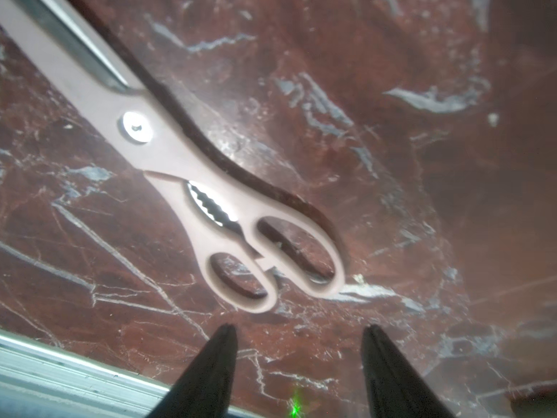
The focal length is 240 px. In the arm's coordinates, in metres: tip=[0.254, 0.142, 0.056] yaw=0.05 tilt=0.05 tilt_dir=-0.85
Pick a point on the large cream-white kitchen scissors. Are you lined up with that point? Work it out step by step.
Large cream-white kitchen scissors: pixel (53, 34)
Spot straight below the gripper: (296, 248)
Offset right in the picture ≈ -0.089 m
Offset up in the picture ≈ 0.096 m
Picture right, in the arm's axes = (cos(yaw), sin(yaw)) = (cos(0.05), sin(0.05)) = (0.999, 0.050)
Picture up, in the arm's axes = (-sin(yaw), cos(yaw)) = (-0.050, 0.999)
Move = offset right × picture right + offset up × picture up = -0.089 × (0.999, 0.050) + 0.096 × (-0.050, 0.999) = (-0.094, 0.091) m
Goal = tip + move = (0.254, 0.142) + (-0.094, 0.091) = (0.160, 0.233) m
Length of the move = √((-0.094)² + 0.091²) = 0.131 m
Lined up (within 0.02 m)? 0.131 ≥ 0.02, so no
